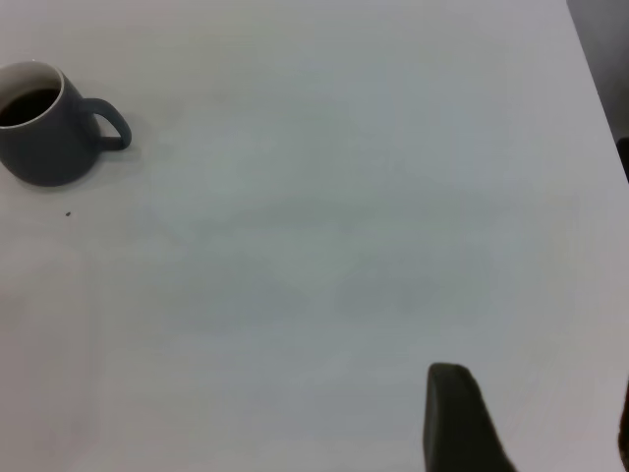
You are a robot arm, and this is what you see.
I'm wondering how far the cup seen at column 44, row 138 is from the spot at column 14, row 226. No need to be exact. Answer: 9 cm
What's the depth to the cup seen at column 44, row 138? No need to be exact. Answer: 53 cm
Please tell me the depth of the spot at column 364, row 287 as seen from the camera. No need to be exact. Answer: 51 cm
I'd like the distance from the camera to the spot at column 396, row 31. No need to be exact. Answer: 67 cm
What's the depth to the spot at column 386, row 30? No need to be exact. Answer: 67 cm
Is the spot at column 405, row 19 more distant from the camera than 40 cm? Yes or no? Answer: Yes
Estimate depth: the spot at column 14, row 226. No need to be exact. Answer: 56 cm
Tell me how far into the scene the spot at column 528, row 307 sits, measured from the camera. No need to be exact. Answer: 50 cm
